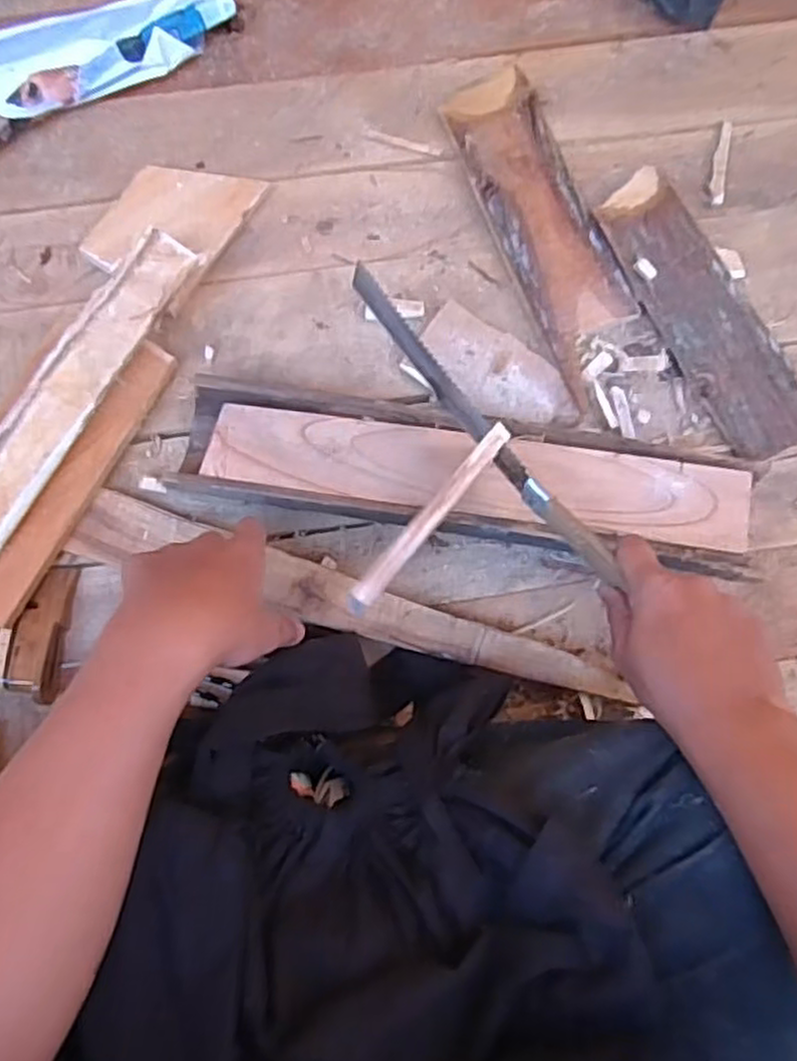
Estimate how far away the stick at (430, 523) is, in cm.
45.9
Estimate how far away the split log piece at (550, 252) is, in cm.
61.4
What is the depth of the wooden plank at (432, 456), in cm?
52.9
